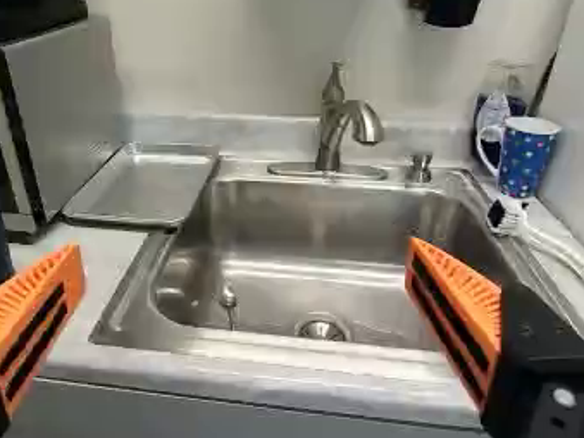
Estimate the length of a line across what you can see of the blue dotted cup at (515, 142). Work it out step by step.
Actual size ≈ 13.5 cm
Opposite edges: (499, 186), (524, 118)
Size in the image = √((524 − 499)² + (186 − 118)²) = 72 px
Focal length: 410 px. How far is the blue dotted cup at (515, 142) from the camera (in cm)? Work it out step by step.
Distance from the camera = focal length × actual size ÷ size in the image = 410 × 13.5 ÷ 72 = 76.9 cm
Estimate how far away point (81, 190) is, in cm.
77.6
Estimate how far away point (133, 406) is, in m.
0.493
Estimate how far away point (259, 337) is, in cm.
51.0
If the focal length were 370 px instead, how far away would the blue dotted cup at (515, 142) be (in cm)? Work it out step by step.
Distance from the camera = focal length × actual size ÷ size in the image = 370 × 13.5 ÷ 72 = 69.4 cm
